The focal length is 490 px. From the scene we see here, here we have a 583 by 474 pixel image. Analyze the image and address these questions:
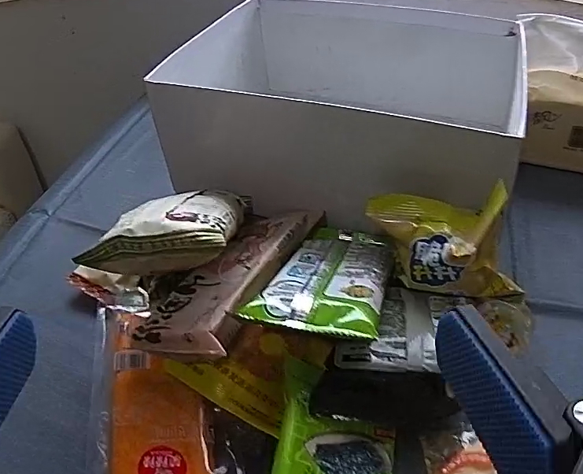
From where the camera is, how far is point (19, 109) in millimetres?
800

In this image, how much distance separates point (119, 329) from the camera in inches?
11.63

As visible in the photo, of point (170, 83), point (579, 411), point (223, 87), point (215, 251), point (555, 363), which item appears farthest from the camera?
point (223, 87)

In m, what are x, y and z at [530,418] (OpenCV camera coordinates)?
(0.044, 0.034, 0.076)

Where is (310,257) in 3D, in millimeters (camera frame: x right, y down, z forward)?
(12, 14, 317)

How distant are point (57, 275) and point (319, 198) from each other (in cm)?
22.9

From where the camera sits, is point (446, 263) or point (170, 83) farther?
point (170, 83)

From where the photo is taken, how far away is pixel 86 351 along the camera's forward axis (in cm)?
32.6

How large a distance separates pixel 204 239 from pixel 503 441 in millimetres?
174

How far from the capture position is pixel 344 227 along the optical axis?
392 millimetres

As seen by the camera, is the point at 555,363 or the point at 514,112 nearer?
the point at 555,363

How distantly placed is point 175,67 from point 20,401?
0.30 metres

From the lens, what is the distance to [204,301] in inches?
10.91

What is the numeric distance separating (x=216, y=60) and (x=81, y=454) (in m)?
0.37

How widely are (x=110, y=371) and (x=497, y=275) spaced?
250 mm

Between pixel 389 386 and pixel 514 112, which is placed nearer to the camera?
pixel 389 386

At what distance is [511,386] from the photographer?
0.281 ft

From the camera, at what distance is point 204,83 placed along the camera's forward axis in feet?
1.43

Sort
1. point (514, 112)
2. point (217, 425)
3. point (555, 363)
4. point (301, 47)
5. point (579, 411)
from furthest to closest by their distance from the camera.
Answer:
point (301, 47) → point (514, 112) → point (555, 363) → point (217, 425) → point (579, 411)

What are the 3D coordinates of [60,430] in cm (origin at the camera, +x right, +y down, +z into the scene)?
(-14.8, 13.5, 28.0)

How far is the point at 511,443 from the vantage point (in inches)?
3.16

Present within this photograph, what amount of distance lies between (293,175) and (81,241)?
19.9cm

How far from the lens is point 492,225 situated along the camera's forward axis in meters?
0.27
